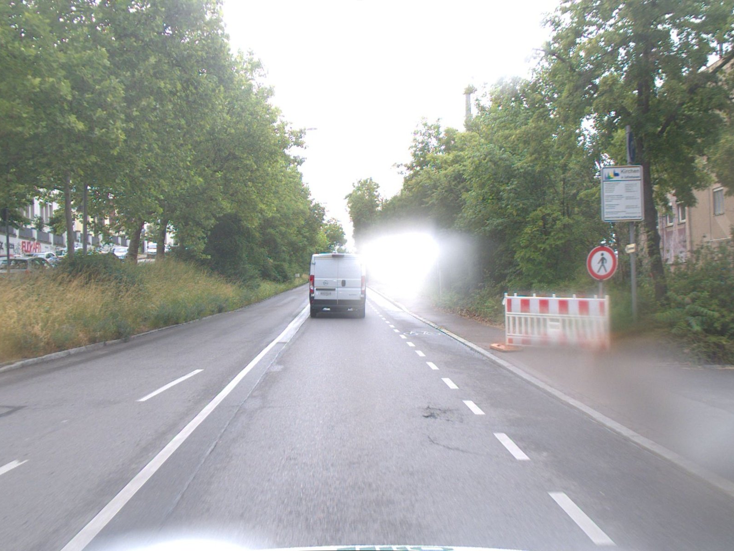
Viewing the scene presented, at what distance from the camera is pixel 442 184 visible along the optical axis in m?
31.5

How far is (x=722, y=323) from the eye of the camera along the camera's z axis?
14.3 m

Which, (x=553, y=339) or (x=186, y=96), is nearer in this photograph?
(x=553, y=339)

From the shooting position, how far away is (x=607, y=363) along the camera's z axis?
1251 cm

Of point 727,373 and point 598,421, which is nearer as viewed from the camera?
point 598,421

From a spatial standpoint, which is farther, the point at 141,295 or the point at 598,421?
the point at 141,295

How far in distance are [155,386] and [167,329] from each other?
11.2 meters

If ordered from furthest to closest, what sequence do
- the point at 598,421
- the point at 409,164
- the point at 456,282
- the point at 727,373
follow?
the point at 409,164 → the point at 456,282 → the point at 727,373 → the point at 598,421

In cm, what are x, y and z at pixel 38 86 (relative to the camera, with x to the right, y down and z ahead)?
(-636, -348, 1421)

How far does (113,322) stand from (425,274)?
110ft

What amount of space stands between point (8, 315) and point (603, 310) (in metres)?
11.2

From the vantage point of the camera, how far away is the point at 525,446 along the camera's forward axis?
6763 mm

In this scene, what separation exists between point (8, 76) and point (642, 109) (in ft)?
41.1

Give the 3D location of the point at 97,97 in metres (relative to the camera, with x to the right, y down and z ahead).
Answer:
(-5.82, -3.66, 15.86)

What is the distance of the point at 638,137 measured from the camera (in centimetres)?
1429

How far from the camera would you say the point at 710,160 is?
1323 centimetres

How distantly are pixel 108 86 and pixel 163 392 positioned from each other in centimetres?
834

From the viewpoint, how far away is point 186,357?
13.8 metres

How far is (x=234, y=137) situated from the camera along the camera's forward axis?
118 ft

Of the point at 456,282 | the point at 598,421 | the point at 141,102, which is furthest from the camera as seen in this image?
the point at 456,282

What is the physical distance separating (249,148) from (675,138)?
26.5 m

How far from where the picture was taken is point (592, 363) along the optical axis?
1237 centimetres

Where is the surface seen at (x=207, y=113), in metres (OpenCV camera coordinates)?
(-4.91, -4.75, 22.74)
